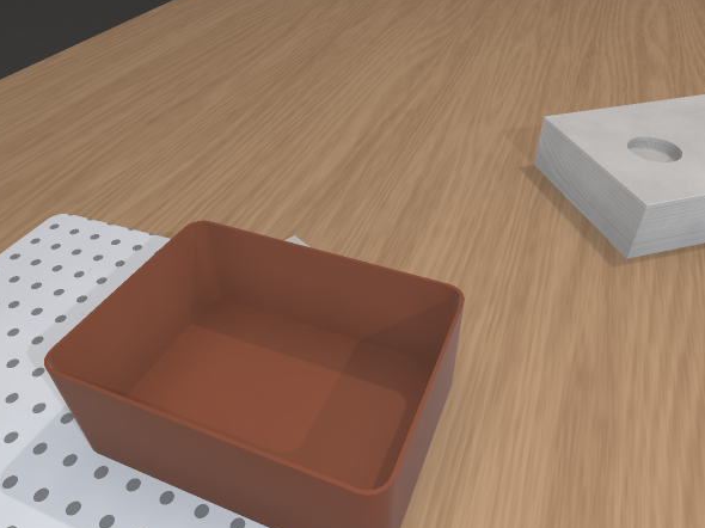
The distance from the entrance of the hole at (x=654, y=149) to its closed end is 1cm.
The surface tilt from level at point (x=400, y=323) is 90 degrees.
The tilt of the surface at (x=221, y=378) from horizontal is 0 degrees.
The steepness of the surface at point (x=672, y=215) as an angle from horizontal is 90 degrees.
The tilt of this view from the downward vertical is 49 degrees.
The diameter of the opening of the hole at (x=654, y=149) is 4cm.
